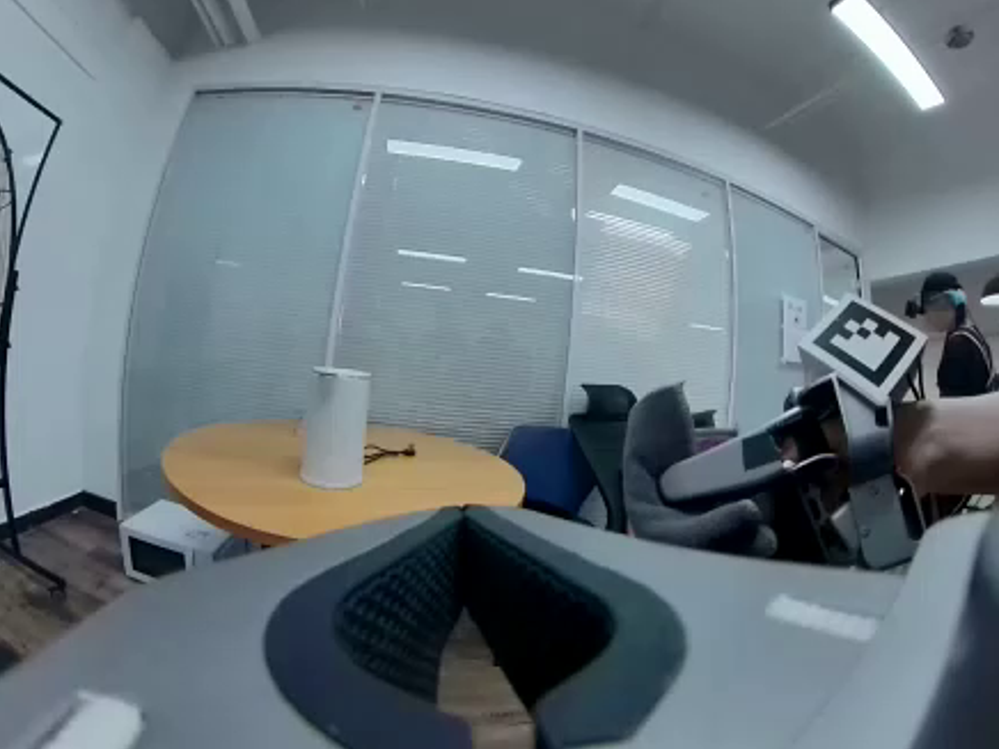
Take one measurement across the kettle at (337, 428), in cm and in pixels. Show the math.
Real size ≈ 13.5 cm
Edge pixels: (304, 425), (366, 431)
Size in pixels = sqrt((366 - 304)^2 + (431 - 425)^2) = 62 px
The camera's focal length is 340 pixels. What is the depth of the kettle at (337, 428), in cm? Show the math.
Distance from the camera = focal length * real size / size in pixels = 340 * 13.5 / 62 = 74.0 cm
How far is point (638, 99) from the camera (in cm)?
171.8
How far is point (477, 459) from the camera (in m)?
1.064
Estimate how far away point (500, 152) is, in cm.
159.1
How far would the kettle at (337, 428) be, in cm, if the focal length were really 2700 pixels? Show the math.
Distance from the camera = focal length * real size / size in pixels = 2700 * 13.5 / 62 = 587.9 cm
